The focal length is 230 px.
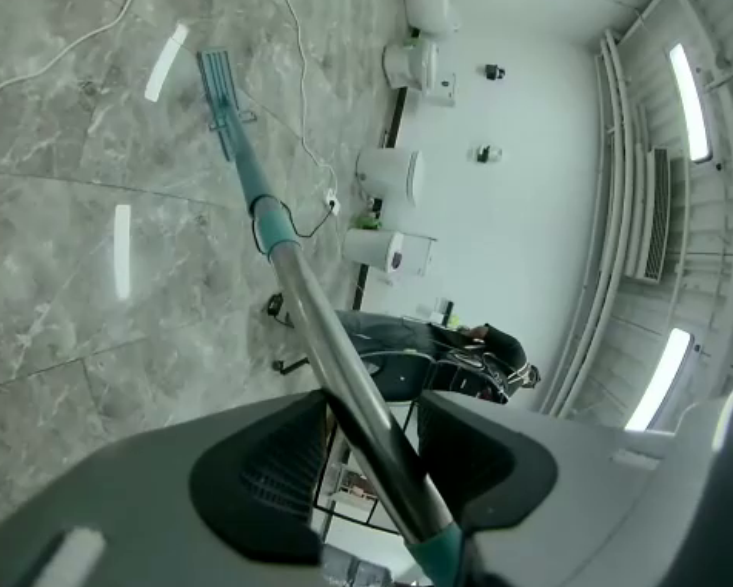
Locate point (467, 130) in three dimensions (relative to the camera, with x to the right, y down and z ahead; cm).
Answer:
(109.3, -176.7, 206.8)

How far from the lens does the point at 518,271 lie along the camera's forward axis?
2.193m

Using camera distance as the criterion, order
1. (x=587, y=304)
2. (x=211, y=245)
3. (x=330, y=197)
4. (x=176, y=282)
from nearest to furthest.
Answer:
(x=176, y=282) → (x=211, y=245) → (x=330, y=197) → (x=587, y=304)

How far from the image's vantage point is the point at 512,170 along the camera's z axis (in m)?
2.027

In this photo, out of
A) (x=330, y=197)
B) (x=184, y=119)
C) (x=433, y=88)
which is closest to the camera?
(x=184, y=119)

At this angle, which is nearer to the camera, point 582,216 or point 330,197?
point 330,197

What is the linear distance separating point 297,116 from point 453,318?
229.2cm

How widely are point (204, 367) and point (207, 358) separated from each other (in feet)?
0.121

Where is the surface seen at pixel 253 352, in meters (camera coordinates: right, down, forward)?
(-0.544, 0.285, 1.046)

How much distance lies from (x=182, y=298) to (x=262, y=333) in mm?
509

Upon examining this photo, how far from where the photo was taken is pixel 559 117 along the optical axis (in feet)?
5.726

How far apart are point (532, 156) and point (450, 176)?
0.955 metres

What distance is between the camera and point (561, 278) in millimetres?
2069

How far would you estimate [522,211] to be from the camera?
2.074 metres

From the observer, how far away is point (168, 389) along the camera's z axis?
604 millimetres

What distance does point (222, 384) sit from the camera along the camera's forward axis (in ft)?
2.846

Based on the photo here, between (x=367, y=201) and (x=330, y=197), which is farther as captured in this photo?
(x=367, y=201)

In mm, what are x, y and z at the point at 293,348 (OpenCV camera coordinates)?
(-473, 361, 1455)

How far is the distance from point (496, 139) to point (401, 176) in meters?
1.451

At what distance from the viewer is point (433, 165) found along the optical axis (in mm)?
2229

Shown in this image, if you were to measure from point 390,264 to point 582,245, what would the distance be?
2.176 m

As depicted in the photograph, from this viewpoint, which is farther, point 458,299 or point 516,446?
point 458,299

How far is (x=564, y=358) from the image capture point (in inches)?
81.75
